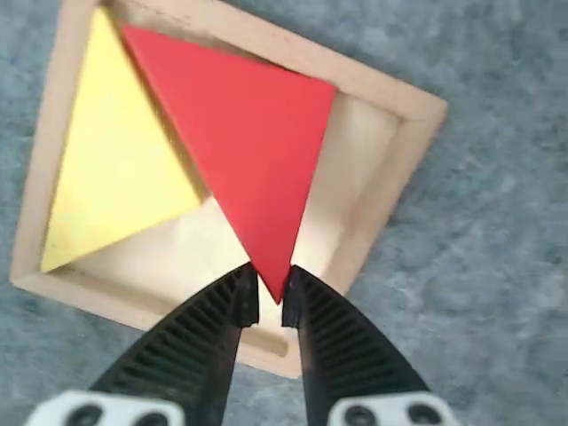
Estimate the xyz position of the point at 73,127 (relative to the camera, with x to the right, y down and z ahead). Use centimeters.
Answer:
(-7.4, -2.9, 13.6)

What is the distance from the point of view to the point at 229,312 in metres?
0.102

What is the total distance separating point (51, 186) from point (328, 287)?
10.6cm

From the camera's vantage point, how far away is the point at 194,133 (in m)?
0.117

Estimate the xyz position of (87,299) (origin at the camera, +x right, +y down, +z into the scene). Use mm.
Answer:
(-83, 35, 162)

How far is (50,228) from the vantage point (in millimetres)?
150

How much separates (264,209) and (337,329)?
42mm

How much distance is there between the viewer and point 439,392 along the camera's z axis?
17.9 centimetres

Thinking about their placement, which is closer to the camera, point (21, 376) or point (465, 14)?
point (465, 14)

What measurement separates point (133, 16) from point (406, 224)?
117mm

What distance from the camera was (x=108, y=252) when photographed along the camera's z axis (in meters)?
0.159

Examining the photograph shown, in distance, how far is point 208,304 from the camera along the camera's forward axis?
0.341 ft

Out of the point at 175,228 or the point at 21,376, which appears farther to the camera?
the point at 21,376

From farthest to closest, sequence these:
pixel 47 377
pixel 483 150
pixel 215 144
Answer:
pixel 47 377
pixel 483 150
pixel 215 144

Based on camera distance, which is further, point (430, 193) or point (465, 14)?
point (430, 193)

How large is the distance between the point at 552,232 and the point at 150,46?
0.496 ft

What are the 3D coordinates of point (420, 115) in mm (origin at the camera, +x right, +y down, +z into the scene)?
(41, -32, 130)

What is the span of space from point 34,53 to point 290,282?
114 millimetres

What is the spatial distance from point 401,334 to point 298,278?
73 millimetres

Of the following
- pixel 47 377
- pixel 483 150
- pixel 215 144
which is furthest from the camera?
pixel 47 377

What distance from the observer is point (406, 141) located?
13.5 centimetres

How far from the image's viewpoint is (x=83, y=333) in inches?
6.83

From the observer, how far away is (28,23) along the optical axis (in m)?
0.130
